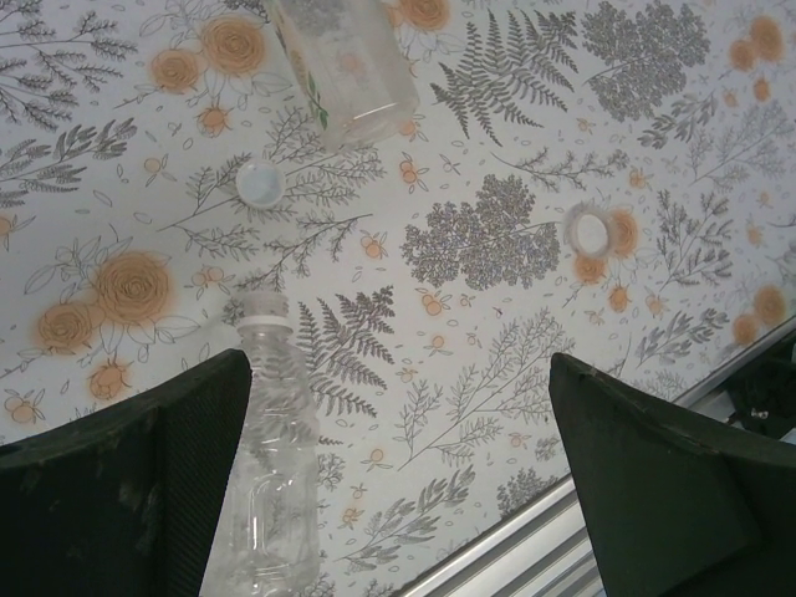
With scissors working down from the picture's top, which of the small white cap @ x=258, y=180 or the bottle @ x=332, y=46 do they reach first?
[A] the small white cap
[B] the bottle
[B] the bottle
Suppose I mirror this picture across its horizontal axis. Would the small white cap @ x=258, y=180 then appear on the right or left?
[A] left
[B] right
[A] left
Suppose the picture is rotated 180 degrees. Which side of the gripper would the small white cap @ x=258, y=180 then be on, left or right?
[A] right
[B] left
[A] right
